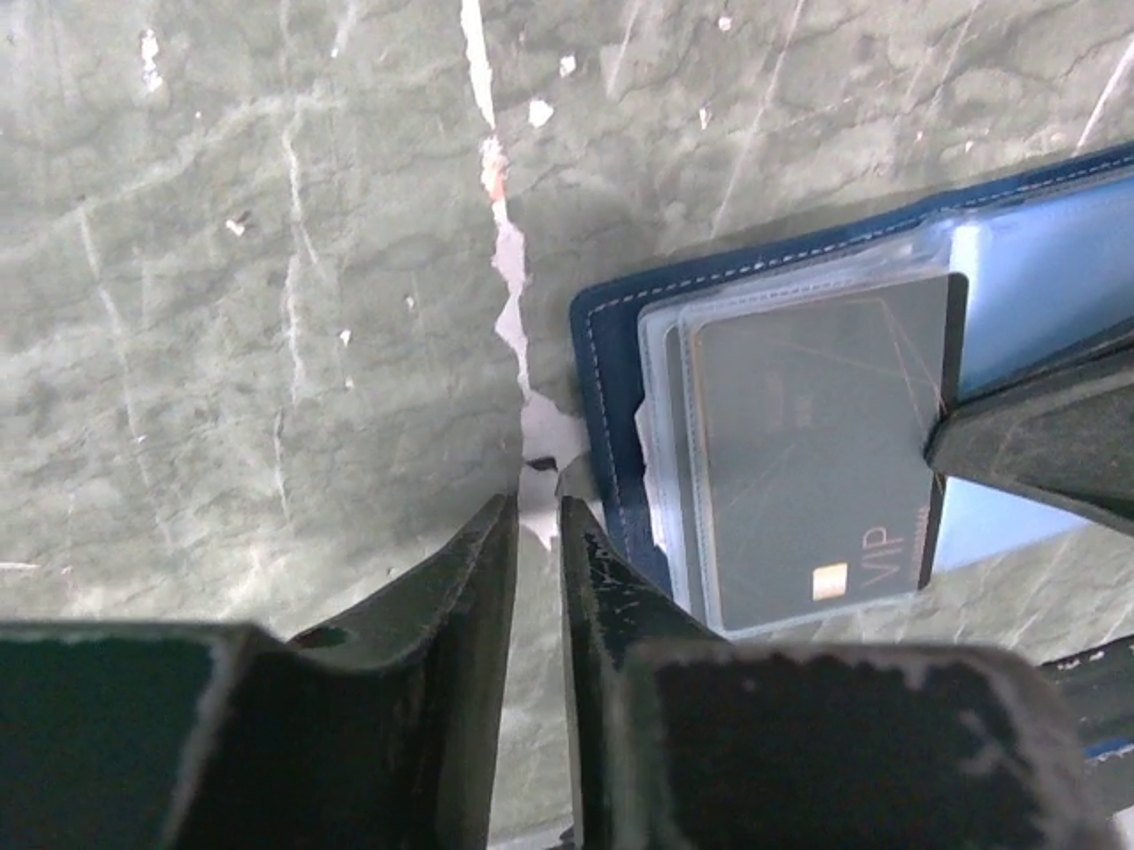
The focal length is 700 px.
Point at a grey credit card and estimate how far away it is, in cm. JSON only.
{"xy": [821, 397], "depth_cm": 14.3}
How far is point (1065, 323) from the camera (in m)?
0.154
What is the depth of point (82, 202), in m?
0.107
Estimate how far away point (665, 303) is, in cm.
13.3
